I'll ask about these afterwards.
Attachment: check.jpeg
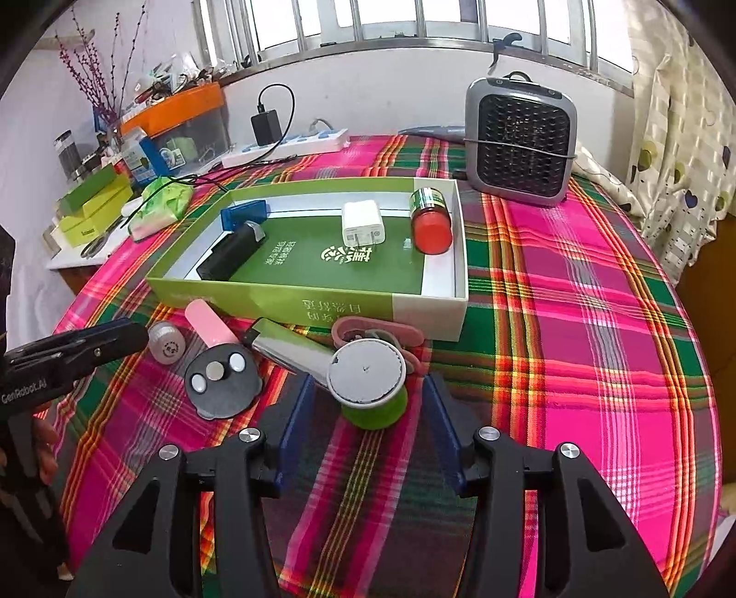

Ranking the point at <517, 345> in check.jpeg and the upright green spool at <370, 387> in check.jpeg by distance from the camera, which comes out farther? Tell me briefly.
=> The point at <517, 345> in check.jpeg is deeper.
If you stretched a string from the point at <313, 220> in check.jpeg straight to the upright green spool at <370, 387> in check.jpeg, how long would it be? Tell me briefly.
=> 197 mm or so.
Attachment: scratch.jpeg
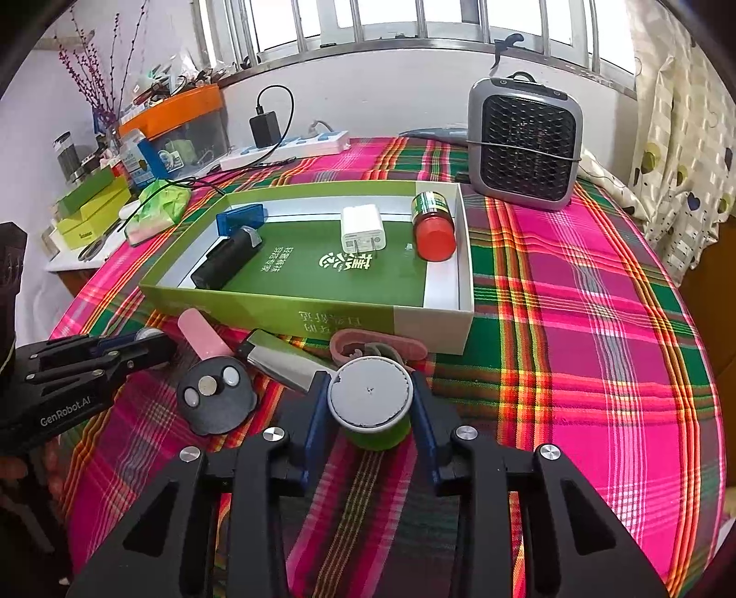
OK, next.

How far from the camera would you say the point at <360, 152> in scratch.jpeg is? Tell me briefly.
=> Around 412 mm.
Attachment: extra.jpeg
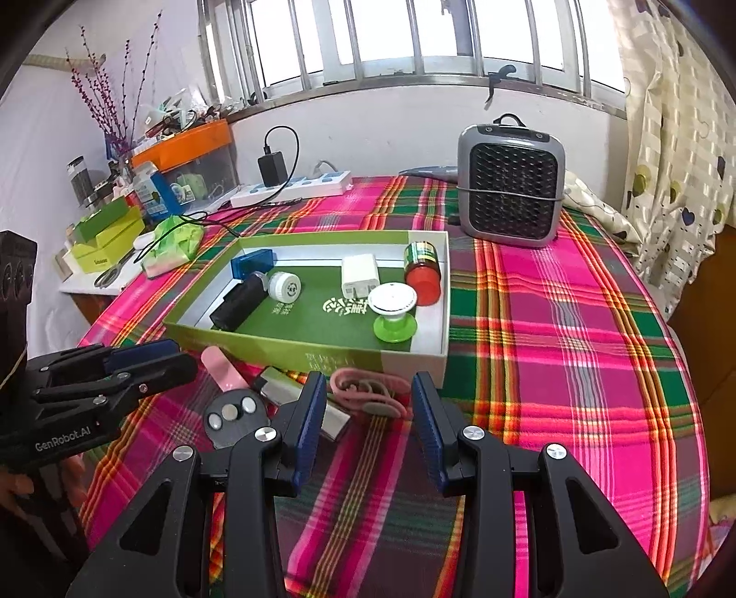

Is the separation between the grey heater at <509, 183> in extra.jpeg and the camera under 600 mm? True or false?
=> True
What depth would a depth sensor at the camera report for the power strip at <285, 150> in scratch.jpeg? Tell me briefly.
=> That's 419 mm.
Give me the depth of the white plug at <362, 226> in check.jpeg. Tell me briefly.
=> Approximately 208 mm.
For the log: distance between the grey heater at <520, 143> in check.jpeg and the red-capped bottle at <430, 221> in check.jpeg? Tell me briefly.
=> Just about 143 mm.
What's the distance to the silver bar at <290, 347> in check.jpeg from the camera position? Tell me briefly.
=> Looks like 151 mm.
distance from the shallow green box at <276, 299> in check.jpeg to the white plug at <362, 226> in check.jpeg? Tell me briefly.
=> The distance is about 91 mm.
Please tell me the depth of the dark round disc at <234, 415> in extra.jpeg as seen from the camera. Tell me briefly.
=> Around 153 mm.
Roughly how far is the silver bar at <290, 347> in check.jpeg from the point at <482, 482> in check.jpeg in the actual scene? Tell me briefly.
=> 118 mm
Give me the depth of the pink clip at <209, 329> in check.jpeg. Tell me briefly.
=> 154 mm or so.
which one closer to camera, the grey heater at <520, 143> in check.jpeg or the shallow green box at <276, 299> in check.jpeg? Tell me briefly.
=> The shallow green box is the nearer one.
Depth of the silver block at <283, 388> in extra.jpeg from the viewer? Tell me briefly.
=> Somewhere near 176 mm.
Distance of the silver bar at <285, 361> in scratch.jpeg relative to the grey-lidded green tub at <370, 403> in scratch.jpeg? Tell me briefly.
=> They're about 60 mm apart.
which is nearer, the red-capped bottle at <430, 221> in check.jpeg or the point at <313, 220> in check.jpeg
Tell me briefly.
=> The red-capped bottle at <430, 221> in check.jpeg is closer to the camera.
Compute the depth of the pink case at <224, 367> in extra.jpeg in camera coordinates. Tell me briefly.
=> Approximately 181 mm.
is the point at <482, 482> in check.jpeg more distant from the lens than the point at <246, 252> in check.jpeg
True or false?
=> False
